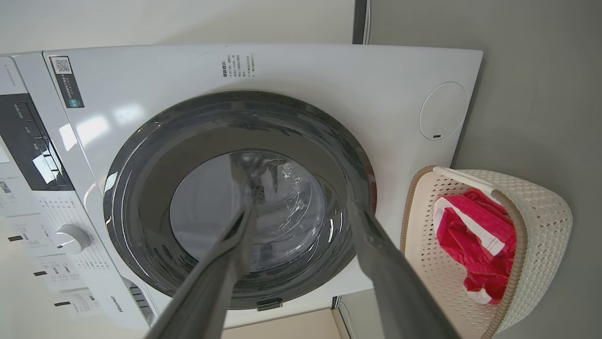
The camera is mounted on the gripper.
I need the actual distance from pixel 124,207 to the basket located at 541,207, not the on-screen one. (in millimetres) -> approx 602 mm
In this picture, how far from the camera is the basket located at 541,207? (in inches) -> Its depth is about 12 in.
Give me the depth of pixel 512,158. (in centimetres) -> I'd say 42 cm.
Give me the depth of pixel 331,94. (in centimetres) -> I'd say 39 cm.
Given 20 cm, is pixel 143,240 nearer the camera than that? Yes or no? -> no
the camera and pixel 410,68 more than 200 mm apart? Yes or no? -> yes
